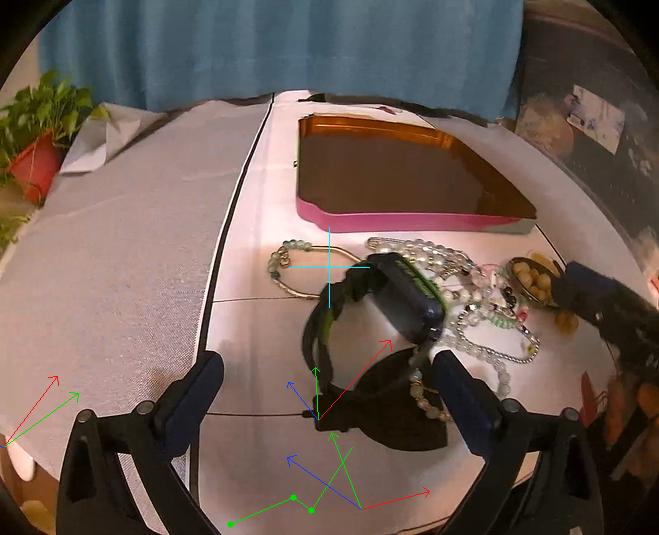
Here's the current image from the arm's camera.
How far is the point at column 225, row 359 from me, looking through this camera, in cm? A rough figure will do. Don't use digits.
twelve centimetres

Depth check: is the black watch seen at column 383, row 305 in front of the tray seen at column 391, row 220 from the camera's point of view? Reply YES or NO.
YES

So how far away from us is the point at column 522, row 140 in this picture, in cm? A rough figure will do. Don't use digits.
forty-five centimetres

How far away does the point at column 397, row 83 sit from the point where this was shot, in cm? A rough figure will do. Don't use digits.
forty-one centimetres

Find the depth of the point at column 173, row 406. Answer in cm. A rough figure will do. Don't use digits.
six centimetres

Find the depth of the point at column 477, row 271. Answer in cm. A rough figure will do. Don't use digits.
fourteen centimetres

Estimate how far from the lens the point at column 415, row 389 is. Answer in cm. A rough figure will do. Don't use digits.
eleven centimetres

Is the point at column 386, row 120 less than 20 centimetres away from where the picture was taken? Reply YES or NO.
NO

